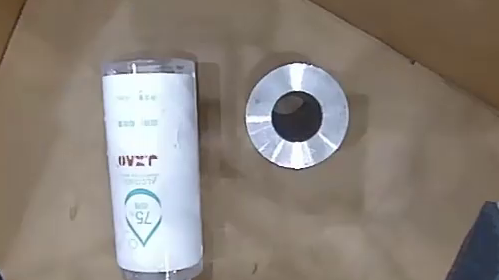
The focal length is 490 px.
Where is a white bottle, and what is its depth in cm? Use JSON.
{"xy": [152, 182], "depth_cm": 20.5}
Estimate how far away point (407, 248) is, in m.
0.24
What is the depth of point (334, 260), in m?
0.24
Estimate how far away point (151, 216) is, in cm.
20.8
